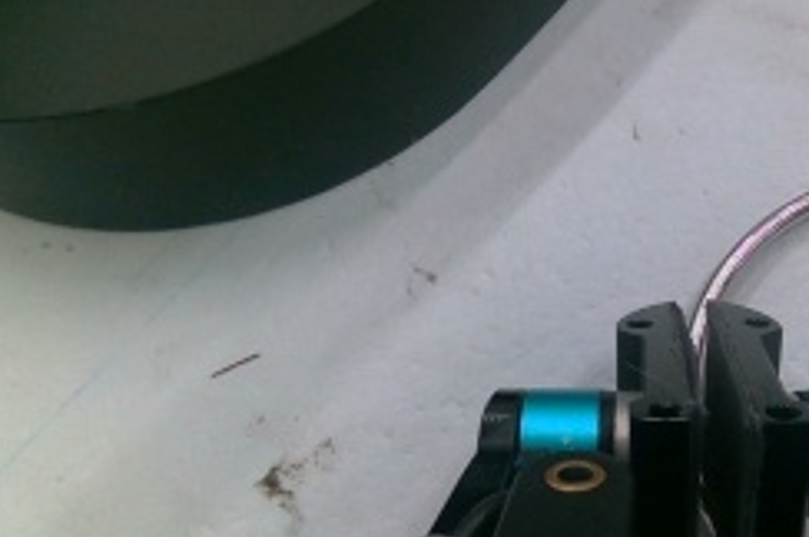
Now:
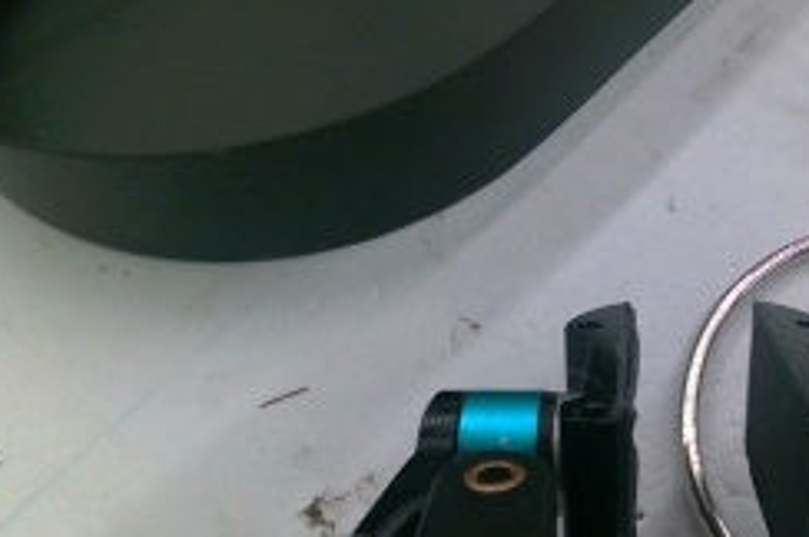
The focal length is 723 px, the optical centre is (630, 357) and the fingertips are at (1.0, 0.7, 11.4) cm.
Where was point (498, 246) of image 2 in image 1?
[453, 191]
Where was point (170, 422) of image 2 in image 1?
[121, 399]
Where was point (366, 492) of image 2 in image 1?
[324, 458]
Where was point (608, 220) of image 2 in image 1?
[568, 153]
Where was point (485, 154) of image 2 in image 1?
[430, 92]
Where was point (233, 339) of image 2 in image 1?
[181, 309]
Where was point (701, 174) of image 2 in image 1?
[667, 95]
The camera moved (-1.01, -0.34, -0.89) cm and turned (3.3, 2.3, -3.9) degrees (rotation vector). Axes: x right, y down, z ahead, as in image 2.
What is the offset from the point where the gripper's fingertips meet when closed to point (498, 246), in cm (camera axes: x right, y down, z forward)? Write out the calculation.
In image 1: (453, 191)
Lens distortion: small
Corrected for the turn = (453, 191) rotated by (-3.3, -2.3, 3.9) degrees = (435, 220)
Parallax in x = 435 − 498 = -63 px
Pixels from centre = 435 − 630 = -195 px
Depth = (focal length × move right − pixels from centre × move ahead) ÷ parallax = (723 × (-1.01) − (-195) × (-0.89)) ÷ (-63) = (-730.23 − 173.55) ÷ (-63) = -903.78 ÷ (-63) = 14.3 cm
Right of the camera = (x − centre x) × depth ÷ focal length = (498 − 630) × 14.3 ÷ 723 = -2.6 cm
Down from the camera = (y − centre y) × depth ÷ focal length = (246 − 357) × 14.3 ÷ 723 = -2.2 cm
Offset = (right, down, depth) − fingertips = (-2.6, -2.2, 14.3) − (1.0, 0.7, 11.4) = (-3.6, -2.9, 2.9) cm
Between the fingers? no
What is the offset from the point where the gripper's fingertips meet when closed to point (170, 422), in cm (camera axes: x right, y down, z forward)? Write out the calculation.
In image 1: (121, 399)
Lens distortion: small
Corrected for the turn = (121, 399) rotated by (-3.3, -2.3, 3.9) degrees = (71, 406)
Parallax in x = 71 − 170 = -99 px
Pixels from centre = 71 − 630 = -559 px
Depth = (focal length × move right − pixels from centre × move ahead) ÷ parallax = (723 × (-1.01) − (-559) × (-0.89)) ÷ (-99) = (-730.23 − 497.51) ÷ (-99) = -1227.74 ÷ (-99) = 12.4 cm
Right of the camera = (x − centre x) × depth ÷ focal length = (170 − 630) × 12.4 ÷ 723 = -7.9 cm
Down from the camera = (y − centre y) × depth ÷ focal length = (422 − 357) × 12.4 ÷ 723 = 1.1 cm
Offset = (right, down, depth) − fingertips = (-7.9, 1.1, 12.4) − (1.0, 0.7, 11.4) = (-8.9, 0.4, 1.0) cm
Between the fingers? no
